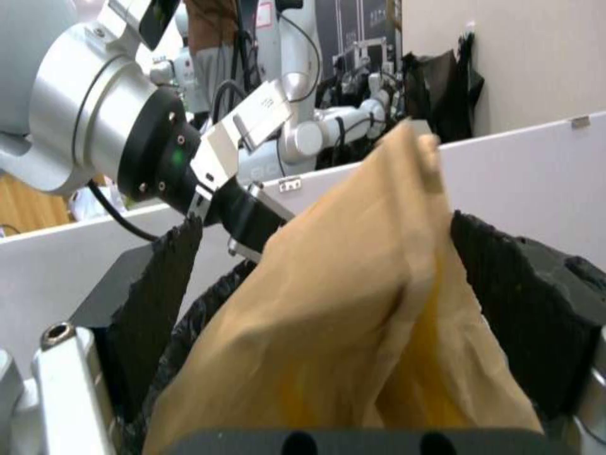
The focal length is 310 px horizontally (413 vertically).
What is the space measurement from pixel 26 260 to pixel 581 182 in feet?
3.823

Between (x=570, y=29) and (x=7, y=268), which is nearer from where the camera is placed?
(x=7, y=268)

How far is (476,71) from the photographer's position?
124.2cm

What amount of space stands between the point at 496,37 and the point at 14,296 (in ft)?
4.824

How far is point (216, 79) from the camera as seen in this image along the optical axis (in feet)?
5.209

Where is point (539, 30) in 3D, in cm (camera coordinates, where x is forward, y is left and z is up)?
(96.3, -73.1, 45.8)

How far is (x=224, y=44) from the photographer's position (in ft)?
5.161

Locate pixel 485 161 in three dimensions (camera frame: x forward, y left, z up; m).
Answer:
(0.687, -0.403, 0.108)

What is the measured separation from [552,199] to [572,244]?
12.4 cm

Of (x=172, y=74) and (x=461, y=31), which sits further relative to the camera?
(x=172, y=74)

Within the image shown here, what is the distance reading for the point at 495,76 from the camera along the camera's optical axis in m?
1.153

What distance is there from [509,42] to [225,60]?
124.7 cm

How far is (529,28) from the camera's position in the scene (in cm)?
99.4

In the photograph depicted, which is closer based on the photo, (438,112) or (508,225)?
(508,225)

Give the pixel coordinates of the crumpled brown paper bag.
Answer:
(353, 303)

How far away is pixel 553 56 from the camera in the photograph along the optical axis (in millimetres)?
933

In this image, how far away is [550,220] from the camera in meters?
0.754

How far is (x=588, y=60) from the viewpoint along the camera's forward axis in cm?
84.5
